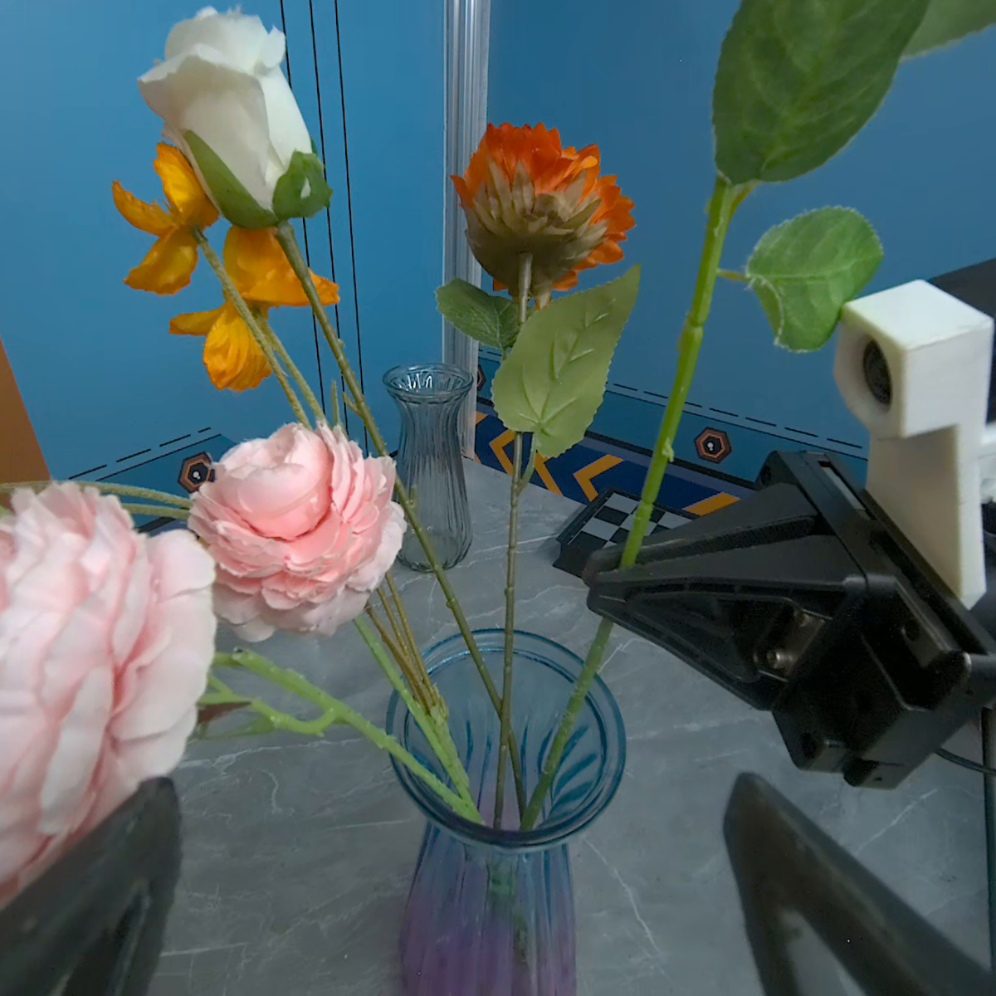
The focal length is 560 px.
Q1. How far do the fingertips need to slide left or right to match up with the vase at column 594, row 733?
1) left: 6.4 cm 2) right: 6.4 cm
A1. 2

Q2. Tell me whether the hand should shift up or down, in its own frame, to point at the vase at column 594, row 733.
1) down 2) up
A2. 1

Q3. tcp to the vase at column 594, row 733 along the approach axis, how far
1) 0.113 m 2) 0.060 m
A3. 1

